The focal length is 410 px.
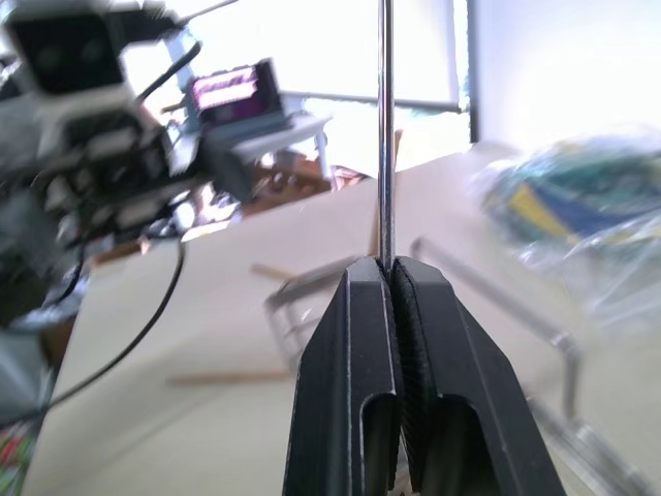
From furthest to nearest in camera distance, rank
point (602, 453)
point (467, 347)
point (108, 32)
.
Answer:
point (602, 453)
point (108, 32)
point (467, 347)

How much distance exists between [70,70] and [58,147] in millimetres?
34

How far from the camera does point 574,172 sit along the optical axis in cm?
48.5

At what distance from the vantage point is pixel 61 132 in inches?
7.19

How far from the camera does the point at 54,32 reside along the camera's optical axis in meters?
0.169

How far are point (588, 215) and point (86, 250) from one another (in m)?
0.478

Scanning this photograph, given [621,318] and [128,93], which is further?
[621,318]

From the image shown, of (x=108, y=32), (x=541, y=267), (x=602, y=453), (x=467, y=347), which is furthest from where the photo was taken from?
(x=541, y=267)

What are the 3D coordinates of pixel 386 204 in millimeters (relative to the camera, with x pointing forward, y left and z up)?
(97, -14, 11)

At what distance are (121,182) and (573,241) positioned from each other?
1.433 ft

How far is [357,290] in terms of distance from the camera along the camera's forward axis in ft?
0.251

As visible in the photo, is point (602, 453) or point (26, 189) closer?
point (26, 189)

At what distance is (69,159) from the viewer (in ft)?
0.602

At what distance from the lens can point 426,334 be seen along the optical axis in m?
0.066

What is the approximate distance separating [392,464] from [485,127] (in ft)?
3.131

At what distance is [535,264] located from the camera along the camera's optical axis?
1.461 ft

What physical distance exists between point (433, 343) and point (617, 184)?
512 millimetres

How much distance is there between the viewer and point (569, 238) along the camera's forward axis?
0.440 meters

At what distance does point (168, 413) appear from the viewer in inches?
14.99

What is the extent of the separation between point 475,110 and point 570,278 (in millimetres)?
609

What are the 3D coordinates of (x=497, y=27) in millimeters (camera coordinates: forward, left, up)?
(788, -335, 432)

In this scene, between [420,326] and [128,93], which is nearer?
[420,326]

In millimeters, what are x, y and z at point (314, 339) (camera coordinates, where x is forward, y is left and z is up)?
(72, 2, -16)
